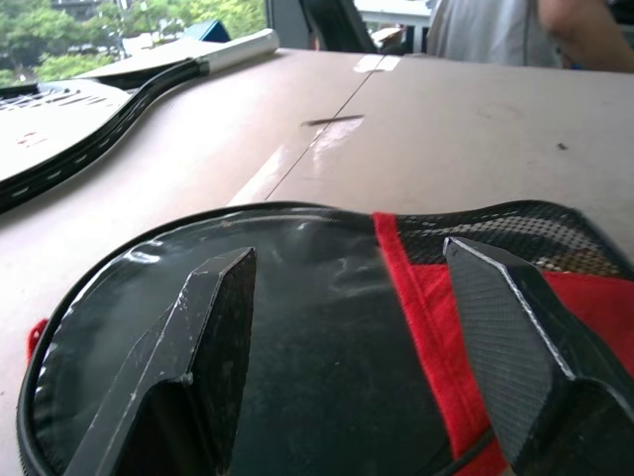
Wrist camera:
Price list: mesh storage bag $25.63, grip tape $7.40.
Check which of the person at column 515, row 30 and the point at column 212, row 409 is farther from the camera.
the person at column 515, row 30

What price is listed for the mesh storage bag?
The mesh storage bag is listed at $25.63.

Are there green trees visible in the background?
Yes, there are green trees in the background at the upper left.

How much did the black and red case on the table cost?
I can't tell what the case cost from the photo.

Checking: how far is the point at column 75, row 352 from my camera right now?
roughly 0.165 m

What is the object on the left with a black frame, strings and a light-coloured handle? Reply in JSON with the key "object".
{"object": "racket"}

